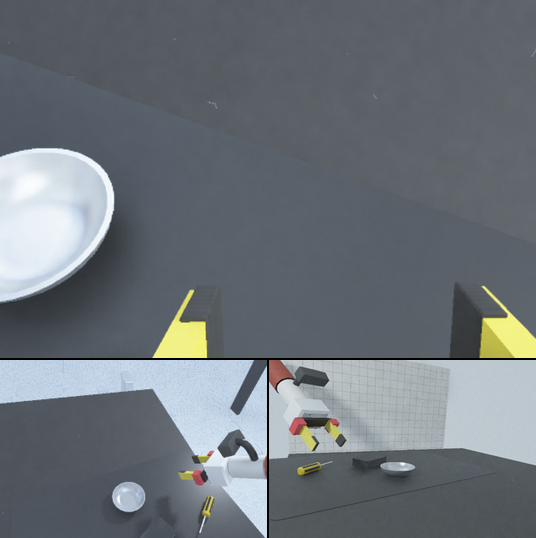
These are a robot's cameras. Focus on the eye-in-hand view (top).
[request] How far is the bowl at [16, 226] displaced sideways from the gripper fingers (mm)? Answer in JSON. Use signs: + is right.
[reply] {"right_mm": -155}
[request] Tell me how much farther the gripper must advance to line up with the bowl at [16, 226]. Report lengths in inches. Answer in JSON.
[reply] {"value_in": 4.7}
